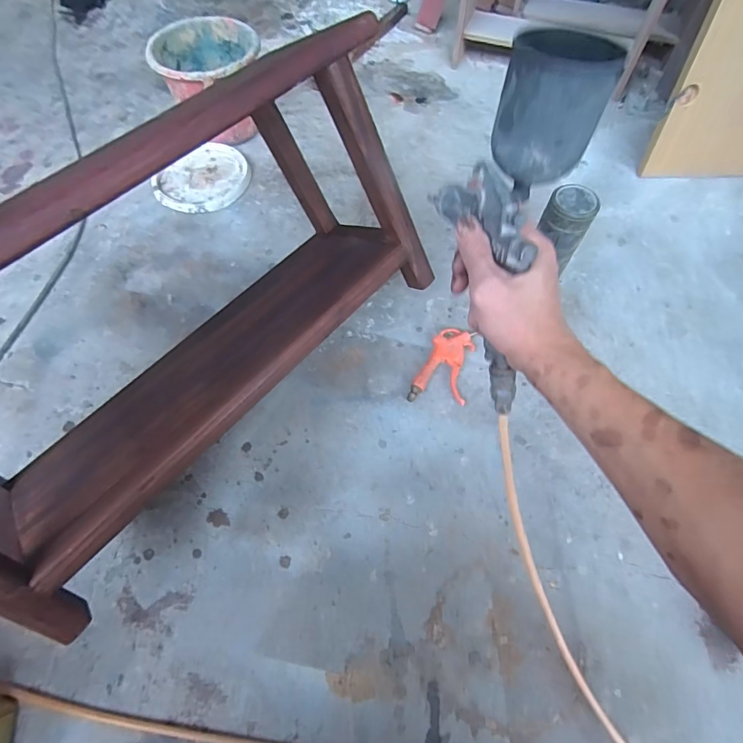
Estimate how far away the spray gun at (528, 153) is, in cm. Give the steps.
Opposite edges: (619, 44), (499, 413)
Actual size: about 32.1 cm
Size in the image = sqrt((619 - 499)^2 + (413 - 44)^2) = 388 px
Focal length: about 430 px
Depth = focal length * actual size / size in the image = 430 * 32.1 / 388 = 35.6 cm
